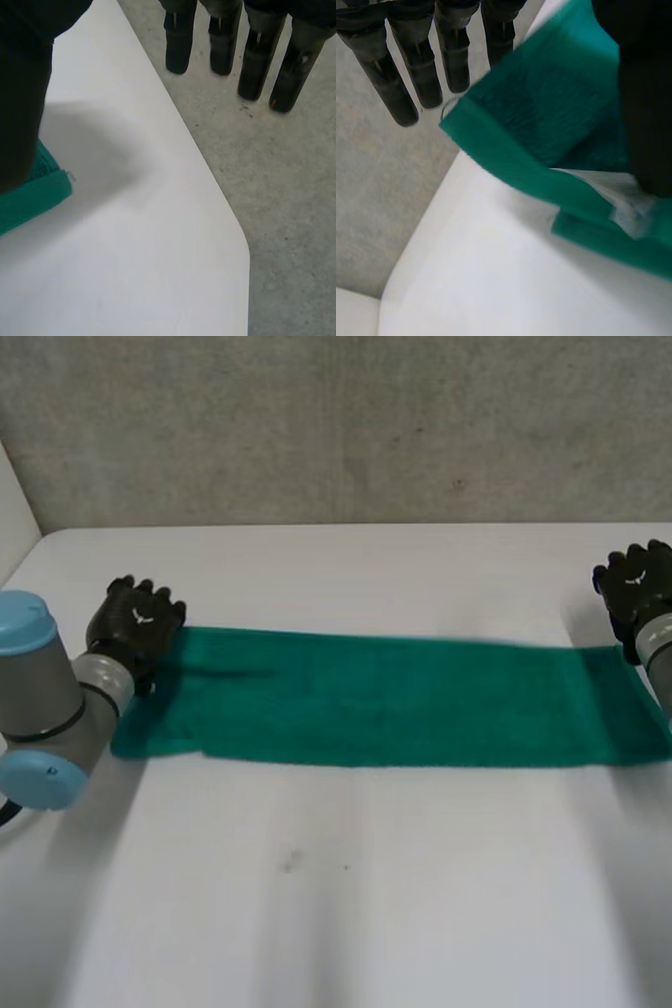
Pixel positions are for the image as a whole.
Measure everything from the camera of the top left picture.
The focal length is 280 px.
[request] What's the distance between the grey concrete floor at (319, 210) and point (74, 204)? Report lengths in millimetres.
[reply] 461 mm.
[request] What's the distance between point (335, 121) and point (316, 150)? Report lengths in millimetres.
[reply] 53 mm.
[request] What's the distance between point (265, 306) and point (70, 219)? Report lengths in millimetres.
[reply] 551 mm.
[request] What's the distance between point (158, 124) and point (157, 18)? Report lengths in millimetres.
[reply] 220 mm.
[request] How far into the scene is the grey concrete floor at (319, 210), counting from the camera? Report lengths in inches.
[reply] 19 in.
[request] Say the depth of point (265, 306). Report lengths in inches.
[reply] 23 in.
